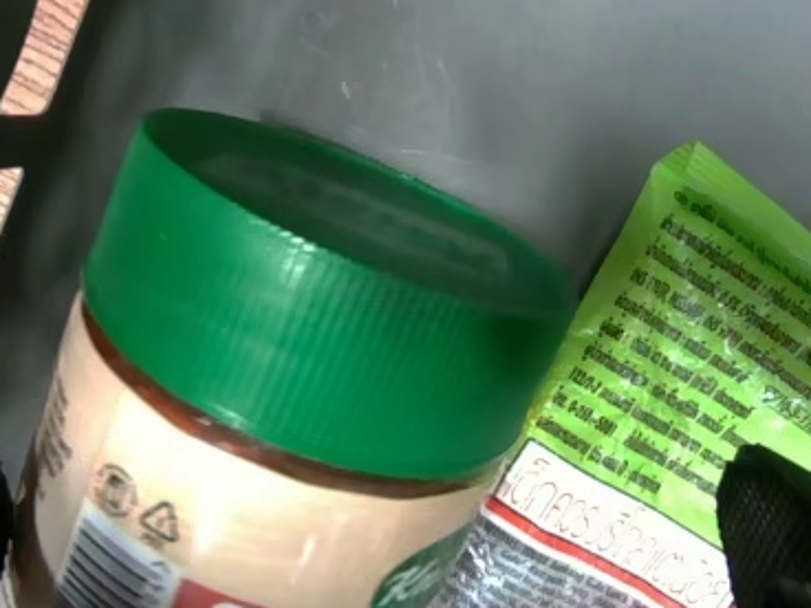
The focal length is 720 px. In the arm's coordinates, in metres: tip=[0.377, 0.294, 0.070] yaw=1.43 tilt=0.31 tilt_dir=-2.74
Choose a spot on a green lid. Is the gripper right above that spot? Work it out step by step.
Green lid: at (314, 296)
Where the gripper would land: (361, 487)
Error right in the image ≈ -0.002 m
Error up in the image ≈ 0.031 m
Image right, in the arm's axes = (cos(yaw), sin(yaw)) = (cos(1.43), sin(1.43)) = (0.140, 0.990)
Image up, in the arm's axes = (-sin(yaw), cos(yaw)) = (-0.990, 0.140)
Move = error right × image right + error up × image up = -0.002 × (0.140, 0.990) + 0.031 × (-0.990, 0.140) = (-0.031, 0.002) m
New position = tip + move = (0.377, 0.294) + (-0.031, 0.002) = (0.346, 0.296) m
Distance to move = √((-0.031)² + 0.002²) = 0.031 m
Lined up (within 0.02 m)? 0.031 ≥ 0.02, so no
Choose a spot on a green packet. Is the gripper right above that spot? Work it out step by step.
Green packet: at (734, 344)
Where the gripper would land: (361, 487)
Error right in the image ≈ 0.057 m
Error up in the image ≈ 0.012 m
Image right, in the arm's axes = (cos(yaw), sin(yaw)) = (cos(1.43), sin(1.43)) = (0.140, 0.990)
Image up, in the arm's axes = (-sin(yaw), cos(yaw)) = (-0.990, 0.140)
Move = error right × image right + error up × image up = 0.057 × (0.140, 0.990) + 0.012 × (-0.990, 0.140) = (-0.004, 0.058) m
New position = tip + move = (0.377, 0.294) + (-0.004, 0.058) = (0.373, 0.352) m
Distance to move = √((-0.004)² + 0.058²) = 0.058 m
Lined up (within 0.02 m)? 0.058 ≥ 0.02, so no
